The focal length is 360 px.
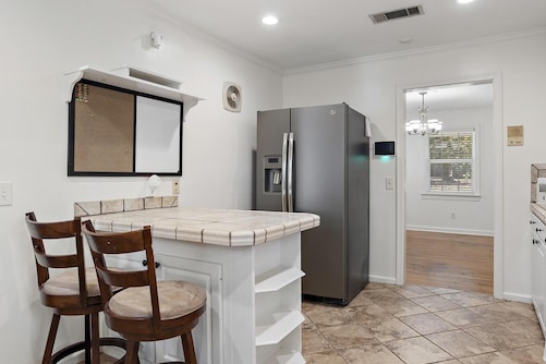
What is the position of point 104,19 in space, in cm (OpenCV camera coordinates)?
(-112, -109, 254)

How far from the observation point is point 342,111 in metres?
3.21

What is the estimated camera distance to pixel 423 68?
12.1 feet

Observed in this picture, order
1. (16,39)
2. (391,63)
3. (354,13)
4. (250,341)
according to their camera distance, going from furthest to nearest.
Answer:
(391,63) > (354,13) > (16,39) > (250,341)

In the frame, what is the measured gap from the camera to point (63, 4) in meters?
2.32

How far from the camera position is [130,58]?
2.69 metres

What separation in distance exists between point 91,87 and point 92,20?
451 mm

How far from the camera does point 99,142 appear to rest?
97.1 inches

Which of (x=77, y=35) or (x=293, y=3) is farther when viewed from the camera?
(x=293, y=3)

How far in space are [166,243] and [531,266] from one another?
10.3 ft

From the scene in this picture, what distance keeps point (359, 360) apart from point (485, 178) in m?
5.72

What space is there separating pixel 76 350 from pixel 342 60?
142 inches

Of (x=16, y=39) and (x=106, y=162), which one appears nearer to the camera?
(x=16, y=39)

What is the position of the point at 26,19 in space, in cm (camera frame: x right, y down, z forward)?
(-136, -90, 213)

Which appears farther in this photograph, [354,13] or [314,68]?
[314,68]

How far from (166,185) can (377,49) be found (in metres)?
2.51

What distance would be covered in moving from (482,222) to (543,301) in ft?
15.4

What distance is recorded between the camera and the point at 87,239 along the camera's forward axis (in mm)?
1498

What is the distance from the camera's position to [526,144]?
3165 millimetres

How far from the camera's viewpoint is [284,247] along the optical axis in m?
2.08

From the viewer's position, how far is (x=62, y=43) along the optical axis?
7.54 feet

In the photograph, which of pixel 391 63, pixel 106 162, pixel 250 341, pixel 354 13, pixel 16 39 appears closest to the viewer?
pixel 250 341

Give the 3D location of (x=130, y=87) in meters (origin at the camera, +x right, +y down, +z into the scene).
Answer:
(-0.99, -0.65, 2.61)
